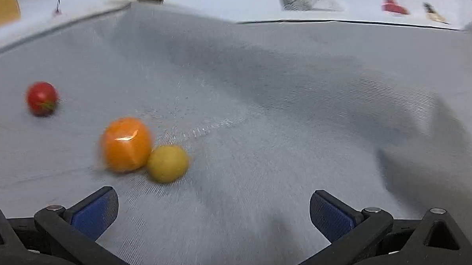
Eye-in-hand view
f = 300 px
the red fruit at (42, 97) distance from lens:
22.6 cm
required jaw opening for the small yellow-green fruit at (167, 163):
2.9 cm
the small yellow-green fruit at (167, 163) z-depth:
19.1 cm
